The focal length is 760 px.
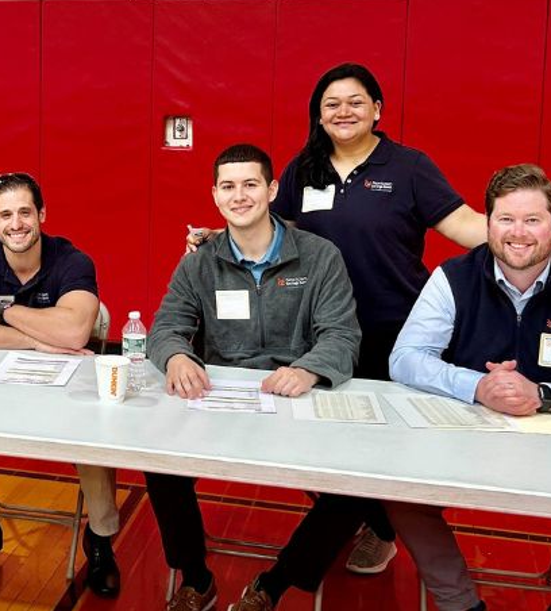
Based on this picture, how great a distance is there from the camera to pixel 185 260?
2264 mm

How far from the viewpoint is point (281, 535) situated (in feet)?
8.59

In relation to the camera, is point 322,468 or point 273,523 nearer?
point 322,468

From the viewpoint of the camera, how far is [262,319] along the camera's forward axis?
2.20 m

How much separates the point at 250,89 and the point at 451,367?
10.2ft

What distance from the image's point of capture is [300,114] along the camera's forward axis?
4581mm

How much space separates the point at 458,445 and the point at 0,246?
173cm

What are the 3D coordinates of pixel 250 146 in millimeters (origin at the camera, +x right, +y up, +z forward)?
(-72, 462, 2258)

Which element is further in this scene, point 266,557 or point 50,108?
point 50,108

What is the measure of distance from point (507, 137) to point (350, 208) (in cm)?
230

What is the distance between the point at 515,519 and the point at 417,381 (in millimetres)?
1090

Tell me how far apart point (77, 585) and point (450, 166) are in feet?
10.4

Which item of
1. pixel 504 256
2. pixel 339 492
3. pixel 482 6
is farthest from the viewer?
pixel 482 6

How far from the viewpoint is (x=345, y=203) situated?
2411 mm

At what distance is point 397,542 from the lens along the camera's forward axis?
2588mm

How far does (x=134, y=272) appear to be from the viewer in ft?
16.1

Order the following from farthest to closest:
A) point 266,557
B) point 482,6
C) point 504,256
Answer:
point 482,6, point 266,557, point 504,256

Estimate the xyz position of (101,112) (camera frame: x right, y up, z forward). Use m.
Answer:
(-1.08, 1.19, 4.85)

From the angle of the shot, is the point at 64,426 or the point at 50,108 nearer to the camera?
the point at 64,426

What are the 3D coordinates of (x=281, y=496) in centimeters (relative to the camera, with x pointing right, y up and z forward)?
(2, -75, 294)

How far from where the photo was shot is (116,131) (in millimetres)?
4844

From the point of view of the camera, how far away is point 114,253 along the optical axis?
16.2 feet

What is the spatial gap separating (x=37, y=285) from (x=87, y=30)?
9.20ft
